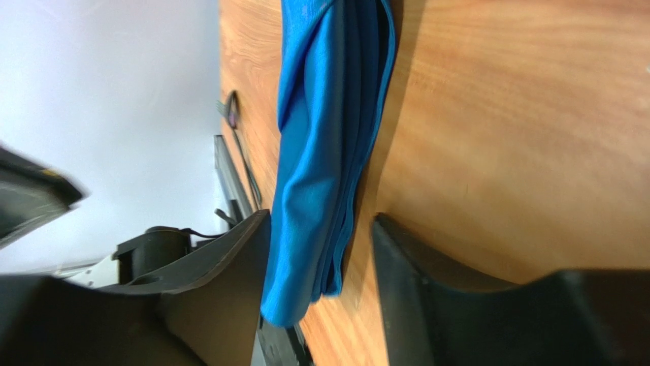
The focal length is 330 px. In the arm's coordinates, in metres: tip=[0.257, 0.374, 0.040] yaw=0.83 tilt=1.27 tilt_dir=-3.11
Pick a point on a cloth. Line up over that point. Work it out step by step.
Cloth: at (339, 47)
Where the gripper would land: (325, 218)
Offset right in the picture ≈ 0.019 m
Offset up in the picture ≈ 0.071 m
Picture right, in the arm's axes = (cos(yaw), sin(yaw)) = (cos(0.83), sin(0.83)) = (0.675, 0.738)
Picture up, in the arm's axes = (-sin(yaw), cos(yaw)) = (-0.738, 0.675)
Move = offset right · picture right + offset up · picture up = 0.019 · (0.675, 0.738) + 0.071 · (-0.738, 0.675) = (-0.040, 0.062) m
New position = tip + move = (0.257, 0.374) + (-0.040, 0.062) = (0.217, 0.436) m
Distance to move = √((-0.040)² + 0.062²) = 0.074 m
Already lined up (within 0.02 m)? 0.074 ≥ 0.02, so no
